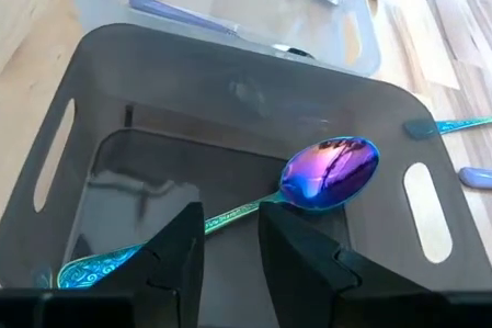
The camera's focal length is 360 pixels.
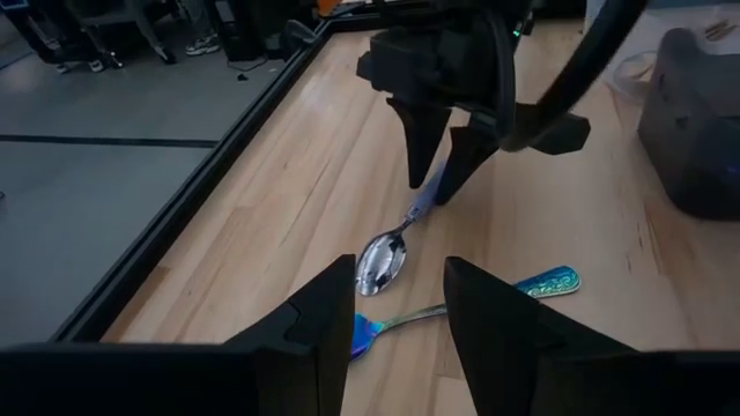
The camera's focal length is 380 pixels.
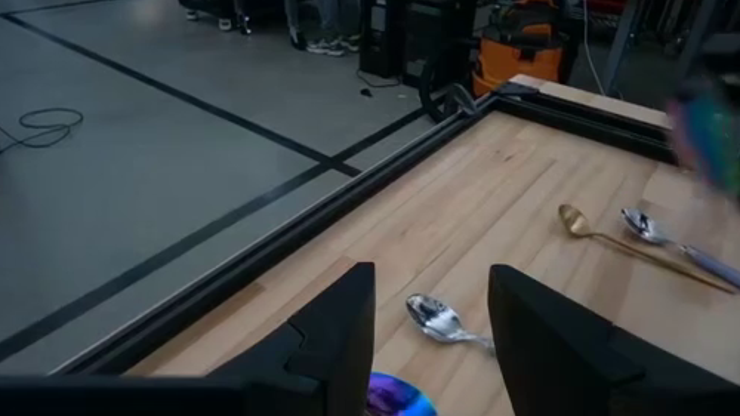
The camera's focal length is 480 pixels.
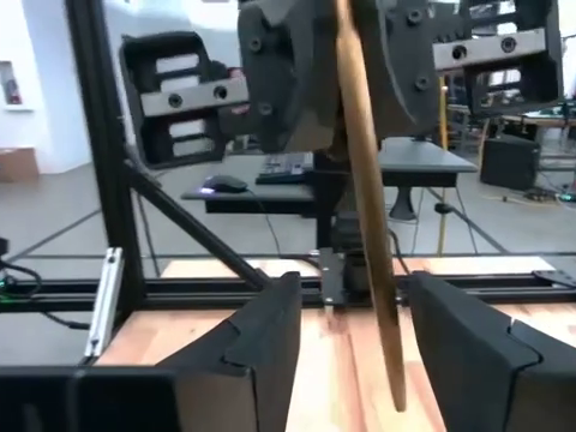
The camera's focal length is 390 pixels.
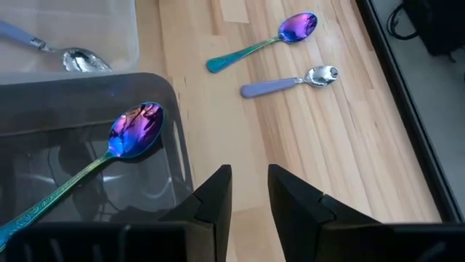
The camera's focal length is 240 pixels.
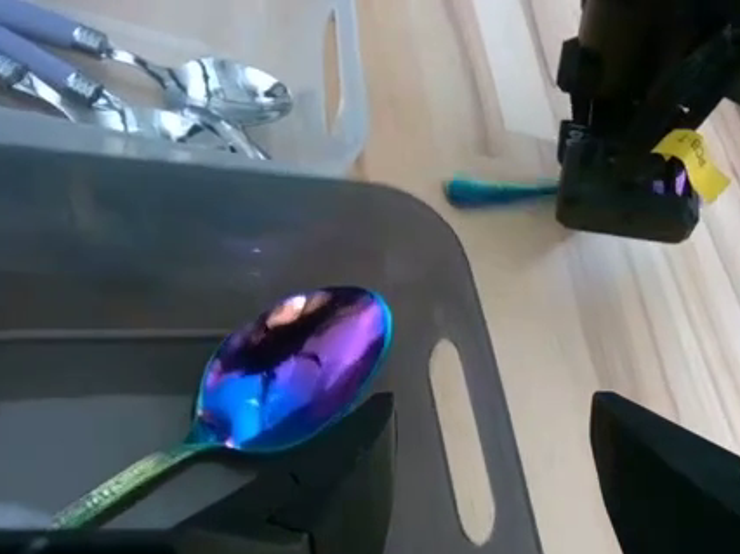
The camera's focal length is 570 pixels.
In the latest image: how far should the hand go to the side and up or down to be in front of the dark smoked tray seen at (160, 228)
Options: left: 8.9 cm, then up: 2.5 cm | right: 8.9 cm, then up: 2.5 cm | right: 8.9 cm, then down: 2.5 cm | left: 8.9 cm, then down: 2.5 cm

left: 8.9 cm, then up: 2.5 cm

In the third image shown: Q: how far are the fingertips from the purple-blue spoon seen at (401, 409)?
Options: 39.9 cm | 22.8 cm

22.8 cm

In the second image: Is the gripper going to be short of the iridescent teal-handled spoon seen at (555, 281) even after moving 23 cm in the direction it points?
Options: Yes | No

No

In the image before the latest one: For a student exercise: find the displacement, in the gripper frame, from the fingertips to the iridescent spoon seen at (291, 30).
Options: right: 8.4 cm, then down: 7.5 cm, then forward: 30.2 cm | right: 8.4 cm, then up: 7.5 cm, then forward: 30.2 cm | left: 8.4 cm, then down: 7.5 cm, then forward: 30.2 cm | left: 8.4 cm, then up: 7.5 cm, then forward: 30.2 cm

right: 8.4 cm, then up: 7.5 cm, then forward: 30.2 cm

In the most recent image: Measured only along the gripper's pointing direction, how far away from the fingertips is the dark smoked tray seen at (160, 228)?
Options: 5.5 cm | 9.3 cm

5.5 cm

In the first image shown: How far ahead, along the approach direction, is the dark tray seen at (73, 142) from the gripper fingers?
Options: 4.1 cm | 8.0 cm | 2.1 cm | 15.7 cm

8.0 cm

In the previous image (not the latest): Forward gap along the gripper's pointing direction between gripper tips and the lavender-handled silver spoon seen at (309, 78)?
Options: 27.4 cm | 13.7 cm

27.4 cm

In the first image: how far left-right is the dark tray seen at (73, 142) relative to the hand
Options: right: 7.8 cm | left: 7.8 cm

left: 7.8 cm

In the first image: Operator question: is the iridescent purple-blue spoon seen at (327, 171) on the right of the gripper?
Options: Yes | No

Yes

